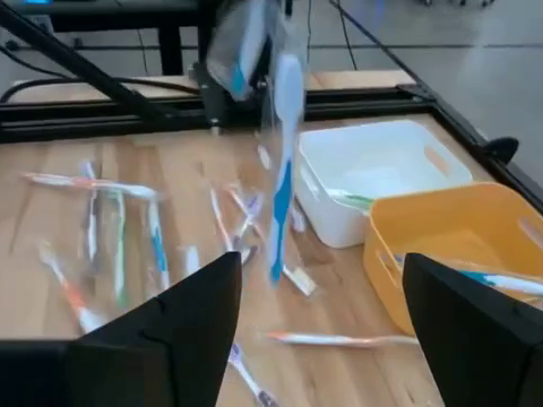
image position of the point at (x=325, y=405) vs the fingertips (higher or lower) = lower
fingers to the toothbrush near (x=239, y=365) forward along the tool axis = 6.5 inches
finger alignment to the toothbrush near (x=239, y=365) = left 2.2 inches; down 7.8 inches
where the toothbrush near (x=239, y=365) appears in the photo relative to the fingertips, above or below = below
